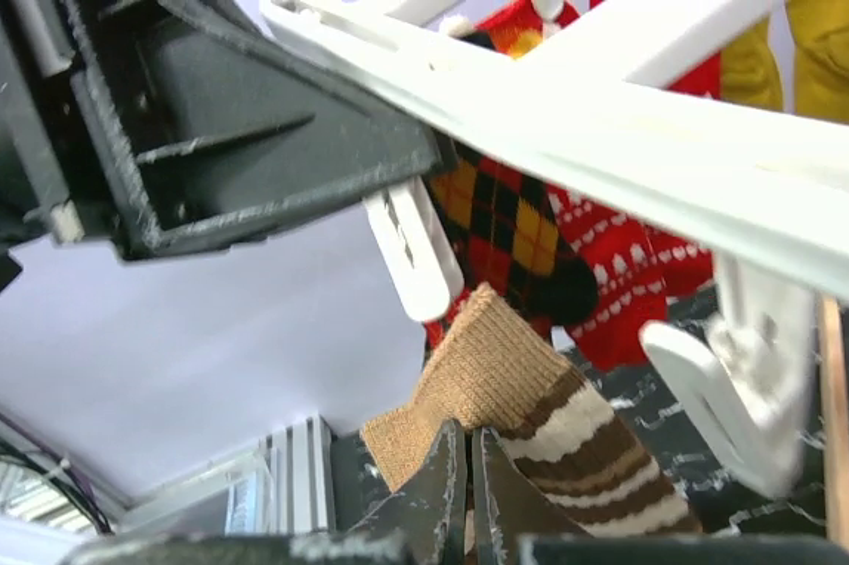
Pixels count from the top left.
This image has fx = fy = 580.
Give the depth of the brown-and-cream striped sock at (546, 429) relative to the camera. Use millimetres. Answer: About 147mm.
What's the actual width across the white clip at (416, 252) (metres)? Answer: About 0.020m.
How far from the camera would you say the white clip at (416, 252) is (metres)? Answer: About 0.166m.
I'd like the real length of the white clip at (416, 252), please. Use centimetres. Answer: About 3.8cm.
